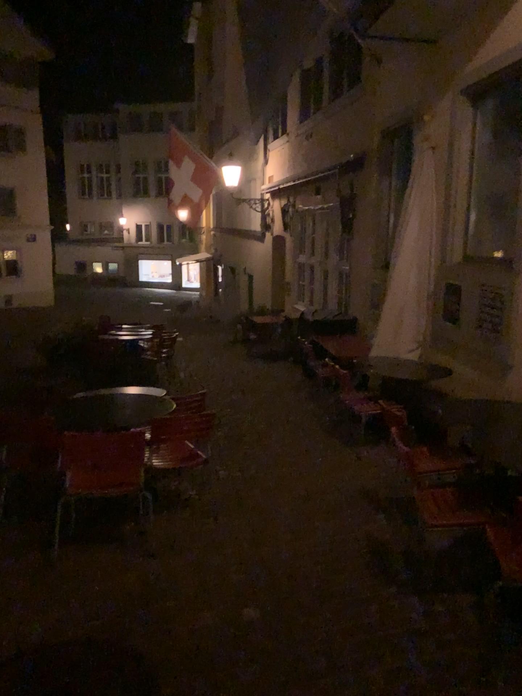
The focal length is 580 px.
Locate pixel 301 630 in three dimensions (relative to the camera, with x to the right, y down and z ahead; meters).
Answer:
(0.19, 1.31, 2.61)

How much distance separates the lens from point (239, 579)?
3.06m

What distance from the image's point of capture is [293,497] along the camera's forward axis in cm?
418

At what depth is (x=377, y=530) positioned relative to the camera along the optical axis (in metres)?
3.59

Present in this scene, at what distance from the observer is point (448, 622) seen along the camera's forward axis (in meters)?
2.61

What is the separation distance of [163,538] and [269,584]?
0.83m

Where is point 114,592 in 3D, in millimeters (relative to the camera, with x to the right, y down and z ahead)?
(-731, 1266, 2902)

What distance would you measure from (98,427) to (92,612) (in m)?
1.08

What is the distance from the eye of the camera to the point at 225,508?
4008mm

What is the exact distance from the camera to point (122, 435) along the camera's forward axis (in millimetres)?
3242

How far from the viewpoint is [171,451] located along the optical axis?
12.0 ft

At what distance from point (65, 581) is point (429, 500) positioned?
1.92 metres

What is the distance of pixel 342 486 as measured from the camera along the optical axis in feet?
14.3

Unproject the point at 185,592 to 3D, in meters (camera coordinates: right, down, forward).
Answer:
(-0.38, 1.27, 2.91)

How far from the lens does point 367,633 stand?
256 centimetres
